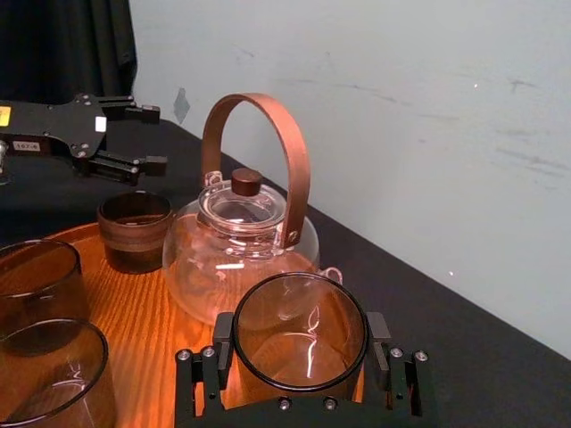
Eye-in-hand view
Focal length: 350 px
Depth check: is the spot at pixel [467, 172] in front of the spot at pixel [173, 120] from the camera's point of view?
A. Yes
B. No
A
I want to know how far the spot at pixel [173, 120] is from the spot at pixel [84, 304].
A. 113 centimeters
B. 63 centimeters
B
Say the depth of the spot at pixel [442, 347].
A. 32 centimeters
B. 16 centimeters
A
How far is the spot at pixel [468, 293] from me, looking through this camera?
A. 28 centimeters
B. 20 centimeters
C. 40 centimeters
C
I'd like to know the distance between the spot at pixel [103, 277] and the spot at pixel [468, 293].
A. 21 centimeters
B. 39 centimeters
B
Which of the spot at pixel [103, 277] and the spot at pixel [84, 304] is the camera farther from?
A. the spot at pixel [103, 277]
B. the spot at pixel [84, 304]
A
Now find how far the spot at pixel [556, 235] is from the spot at pixel [442, 347].
A. 9 centimeters
B. 15 centimeters
B
